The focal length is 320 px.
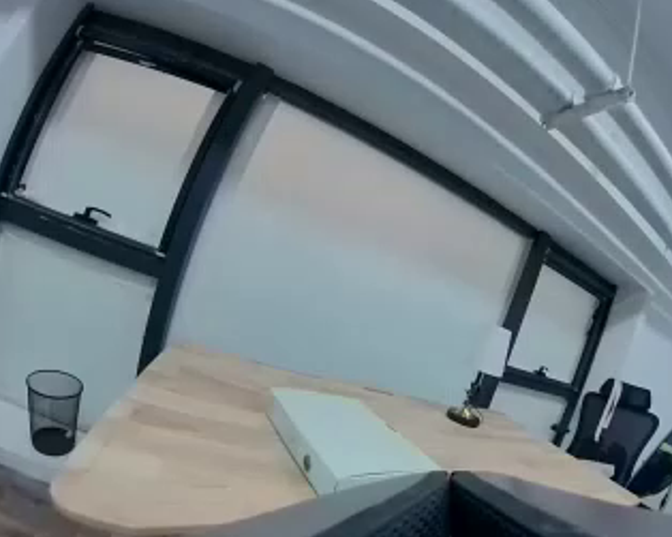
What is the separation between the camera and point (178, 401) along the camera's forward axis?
0.623 metres

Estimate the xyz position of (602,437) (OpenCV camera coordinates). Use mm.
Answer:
(1517, 990, 1289)

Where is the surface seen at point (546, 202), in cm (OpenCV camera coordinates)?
(95.9, -35.1, 130.4)

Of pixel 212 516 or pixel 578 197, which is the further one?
pixel 578 197

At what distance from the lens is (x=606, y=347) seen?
63.44 inches

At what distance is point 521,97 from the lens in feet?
3.370

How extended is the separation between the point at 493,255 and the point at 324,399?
1.291 metres

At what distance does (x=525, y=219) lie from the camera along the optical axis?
61.53 inches

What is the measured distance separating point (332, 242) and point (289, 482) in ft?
3.578

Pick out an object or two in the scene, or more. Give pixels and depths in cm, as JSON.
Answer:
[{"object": "folder", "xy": [347, 439], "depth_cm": 54.9}]

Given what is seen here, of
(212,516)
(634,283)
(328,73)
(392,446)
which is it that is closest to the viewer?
(212,516)

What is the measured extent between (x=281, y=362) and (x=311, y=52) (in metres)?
1.220

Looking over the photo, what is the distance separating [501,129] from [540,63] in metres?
0.387

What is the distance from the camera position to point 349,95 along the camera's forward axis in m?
1.281

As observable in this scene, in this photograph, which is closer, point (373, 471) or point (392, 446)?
point (373, 471)

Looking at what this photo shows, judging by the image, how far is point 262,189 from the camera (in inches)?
55.52

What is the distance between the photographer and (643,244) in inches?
53.80

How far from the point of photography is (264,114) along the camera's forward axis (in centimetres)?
140.0
